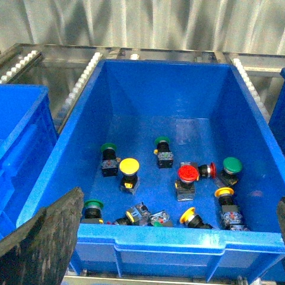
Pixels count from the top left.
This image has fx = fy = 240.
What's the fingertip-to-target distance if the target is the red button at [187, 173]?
367 millimetres
